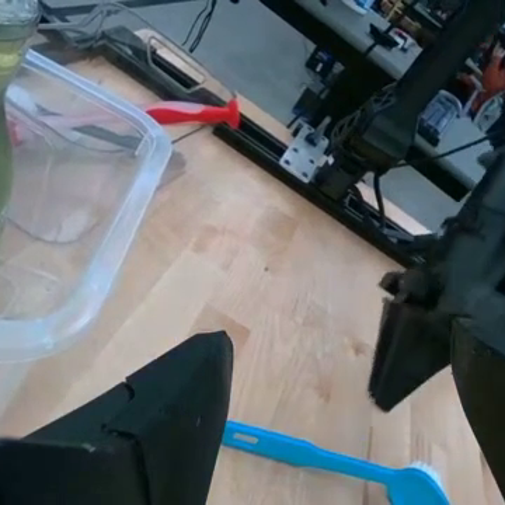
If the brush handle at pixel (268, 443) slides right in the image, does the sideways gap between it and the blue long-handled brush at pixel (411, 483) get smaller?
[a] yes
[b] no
a
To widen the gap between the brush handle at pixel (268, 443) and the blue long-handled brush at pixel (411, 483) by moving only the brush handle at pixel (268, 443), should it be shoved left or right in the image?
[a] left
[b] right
a
